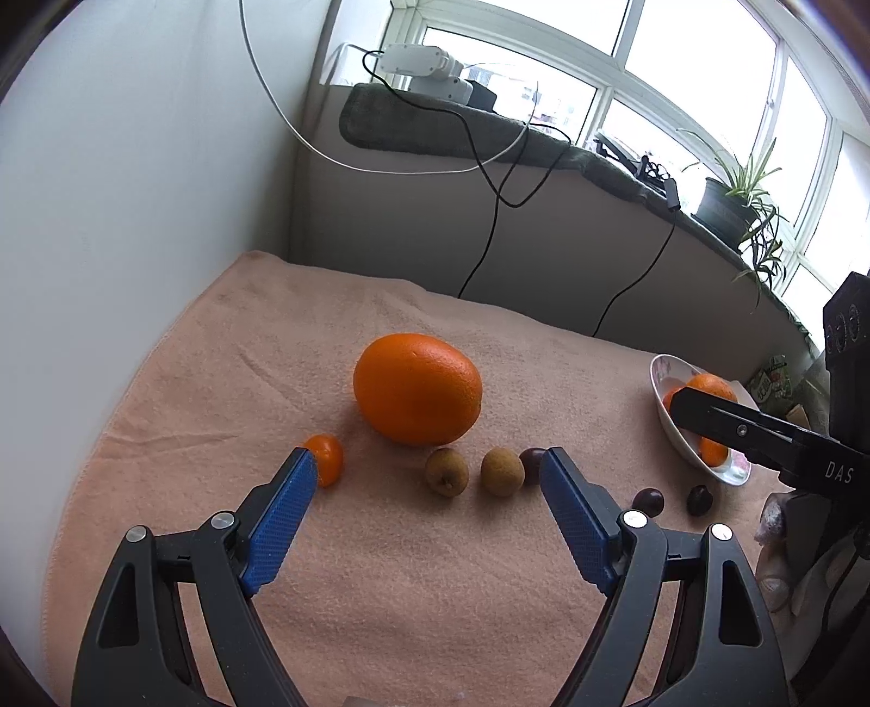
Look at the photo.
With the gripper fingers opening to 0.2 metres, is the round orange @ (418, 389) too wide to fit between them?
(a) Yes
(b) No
(b)

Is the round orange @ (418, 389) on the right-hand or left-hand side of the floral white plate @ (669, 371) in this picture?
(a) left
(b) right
(a)

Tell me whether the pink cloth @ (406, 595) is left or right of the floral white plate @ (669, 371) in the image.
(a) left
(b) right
(a)

